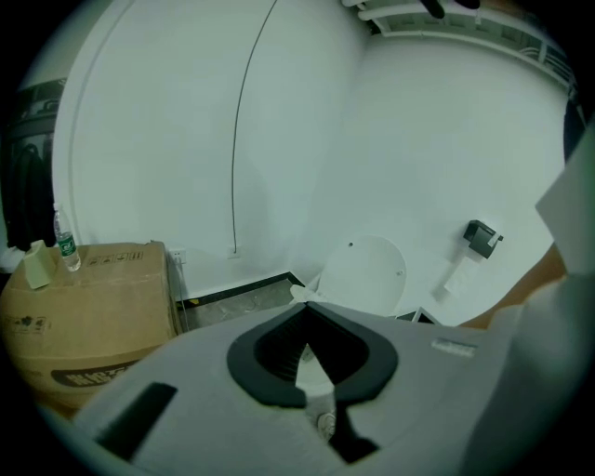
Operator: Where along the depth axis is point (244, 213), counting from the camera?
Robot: 78.7 cm.
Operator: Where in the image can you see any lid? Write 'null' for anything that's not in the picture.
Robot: (366, 274)
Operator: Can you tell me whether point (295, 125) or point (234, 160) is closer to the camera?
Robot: Point (234, 160).
